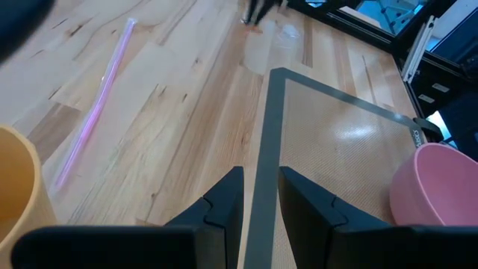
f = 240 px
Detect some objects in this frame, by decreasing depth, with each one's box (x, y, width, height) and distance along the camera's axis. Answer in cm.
pink cup: [390, 143, 88, 83]; 34.4 cm
pink plastic straw: [55, 18, 82, 171]; 24.7 cm

